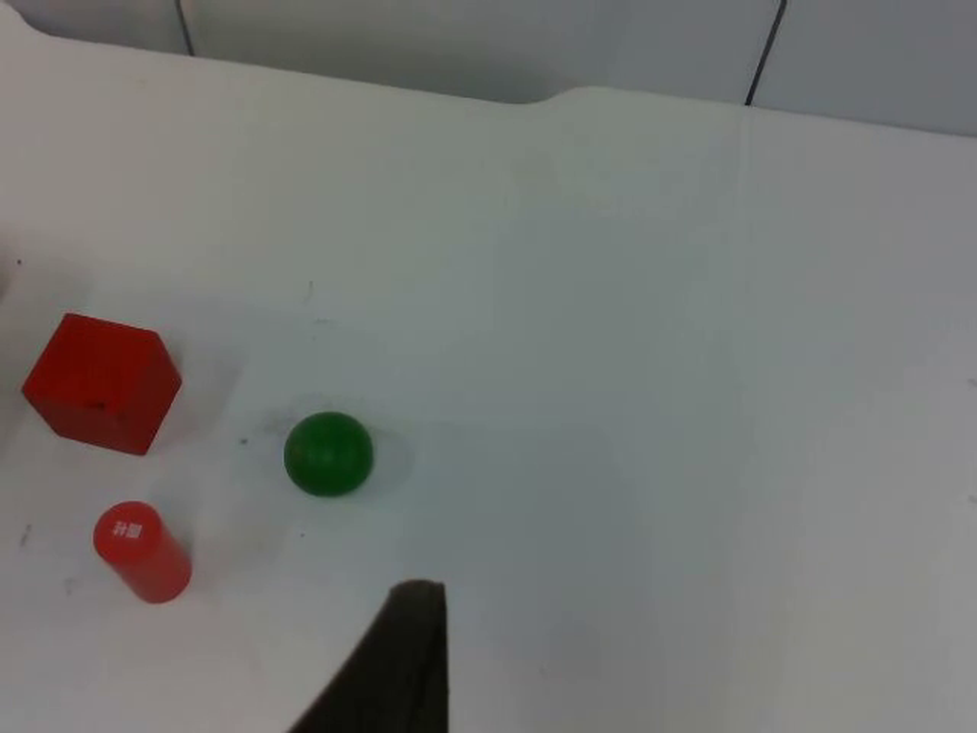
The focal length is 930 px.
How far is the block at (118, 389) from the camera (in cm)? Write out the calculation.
Real span ≈ 6.6 cm
Edge pixels: (43, 352), (165, 412)
Span in the image = sqrt((165 - 43)^2 + (412 - 352)^2) = 136 px
Distance from the camera = focal length * real span / span in the image = 930 * 6.6 / 136 = 45.1 cm
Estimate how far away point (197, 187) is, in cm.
58.9
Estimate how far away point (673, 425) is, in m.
0.513
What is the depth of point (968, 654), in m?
0.453
